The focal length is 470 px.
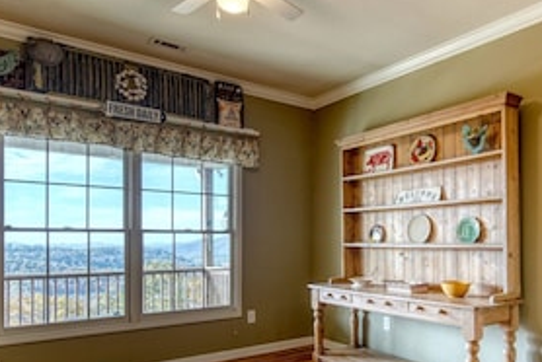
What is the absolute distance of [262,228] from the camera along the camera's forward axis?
474 cm

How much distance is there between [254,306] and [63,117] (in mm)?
2275

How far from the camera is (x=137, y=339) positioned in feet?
13.1

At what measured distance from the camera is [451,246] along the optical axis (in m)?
3.25

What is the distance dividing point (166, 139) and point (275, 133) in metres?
1.17

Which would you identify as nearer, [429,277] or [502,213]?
[502,213]

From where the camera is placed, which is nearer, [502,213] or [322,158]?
[502,213]

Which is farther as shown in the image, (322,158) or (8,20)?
(322,158)

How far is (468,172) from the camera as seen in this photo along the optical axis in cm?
334

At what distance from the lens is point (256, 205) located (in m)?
4.73

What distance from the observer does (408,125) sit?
362cm

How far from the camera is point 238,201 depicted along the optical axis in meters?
4.63

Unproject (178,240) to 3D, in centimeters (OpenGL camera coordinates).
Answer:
(-78, -57, -435)

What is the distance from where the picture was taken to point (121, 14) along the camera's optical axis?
3.53m

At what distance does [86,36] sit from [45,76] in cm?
43

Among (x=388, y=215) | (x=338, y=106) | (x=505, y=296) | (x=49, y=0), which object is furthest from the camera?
(x=338, y=106)

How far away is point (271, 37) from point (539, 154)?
2108 mm

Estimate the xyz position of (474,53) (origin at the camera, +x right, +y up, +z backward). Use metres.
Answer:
(1.56, 0.94, -3.44)

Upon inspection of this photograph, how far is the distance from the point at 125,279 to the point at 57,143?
1.17 m

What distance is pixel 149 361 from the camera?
4008 millimetres

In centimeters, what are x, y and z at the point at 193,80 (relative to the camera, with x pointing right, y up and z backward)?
(-61, 84, -446)

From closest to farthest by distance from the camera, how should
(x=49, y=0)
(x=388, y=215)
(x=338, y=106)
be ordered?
1. (x=49, y=0)
2. (x=388, y=215)
3. (x=338, y=106)

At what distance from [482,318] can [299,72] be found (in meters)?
2.74
